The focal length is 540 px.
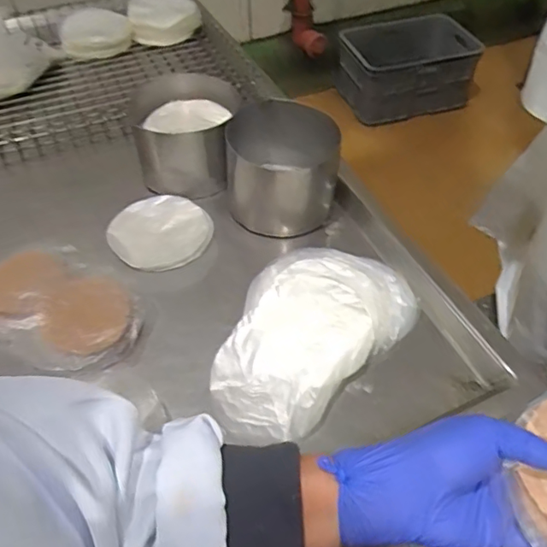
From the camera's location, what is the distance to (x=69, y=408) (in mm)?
315

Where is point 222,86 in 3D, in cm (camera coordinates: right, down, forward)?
(-6.9, -25.3, 72.5)

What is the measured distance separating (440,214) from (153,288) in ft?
5.08

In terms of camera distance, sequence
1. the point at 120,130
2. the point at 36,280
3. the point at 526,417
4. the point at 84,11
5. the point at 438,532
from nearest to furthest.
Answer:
the point at 438,532, the point at 526,417, the point at 36,280, the point at 120,130, the point at 84,11

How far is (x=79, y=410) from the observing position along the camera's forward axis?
31.6 centimetres

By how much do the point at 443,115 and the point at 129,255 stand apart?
1.98 m

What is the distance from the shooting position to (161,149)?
2.261 ft

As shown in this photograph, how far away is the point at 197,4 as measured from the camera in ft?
3.32

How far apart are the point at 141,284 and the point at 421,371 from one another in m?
0.32

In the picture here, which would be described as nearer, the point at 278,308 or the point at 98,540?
the point at 98,540

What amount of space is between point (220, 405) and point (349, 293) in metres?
0.18

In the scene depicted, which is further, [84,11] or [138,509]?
[84,11]

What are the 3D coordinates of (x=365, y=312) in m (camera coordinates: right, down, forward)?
(0.096, 0.041, 0.562)

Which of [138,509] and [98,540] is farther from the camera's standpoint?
[138,509]

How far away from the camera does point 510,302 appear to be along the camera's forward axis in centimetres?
94.0

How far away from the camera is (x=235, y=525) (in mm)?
311

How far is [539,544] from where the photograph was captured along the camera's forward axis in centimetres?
31.1

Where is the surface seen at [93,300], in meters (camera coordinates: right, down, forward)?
(-0.184, 0.027, 0.551)

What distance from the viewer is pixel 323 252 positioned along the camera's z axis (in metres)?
0.63

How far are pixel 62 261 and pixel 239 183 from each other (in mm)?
229

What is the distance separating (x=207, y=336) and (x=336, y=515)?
11.18 inches

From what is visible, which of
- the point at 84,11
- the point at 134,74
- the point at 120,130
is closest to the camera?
the point at 120,130

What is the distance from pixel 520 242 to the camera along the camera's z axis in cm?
102.1
